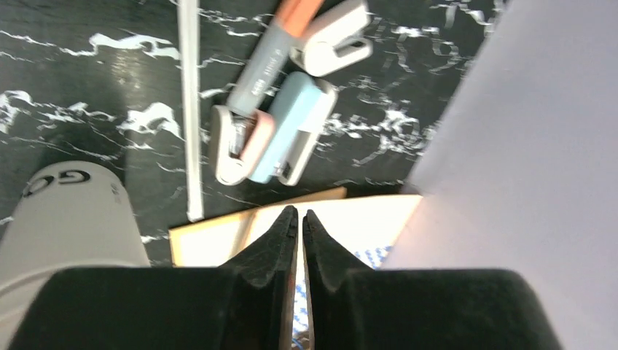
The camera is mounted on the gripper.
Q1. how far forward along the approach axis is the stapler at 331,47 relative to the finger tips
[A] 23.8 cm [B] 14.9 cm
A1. [B] 14.9 cm

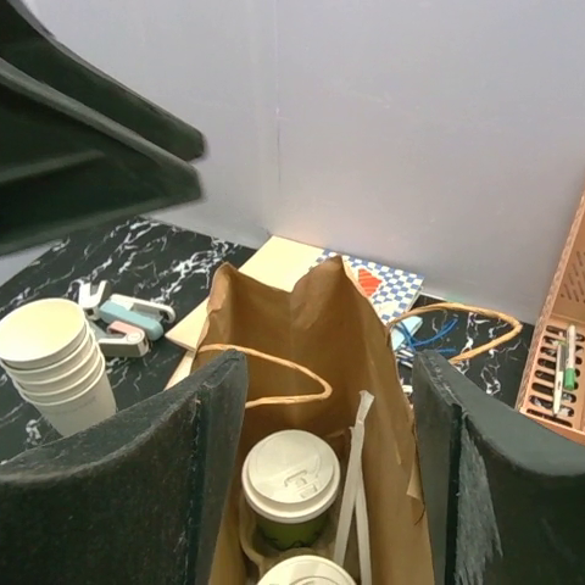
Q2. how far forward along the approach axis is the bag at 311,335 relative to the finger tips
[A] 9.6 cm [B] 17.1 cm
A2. [B] 17.1 cm

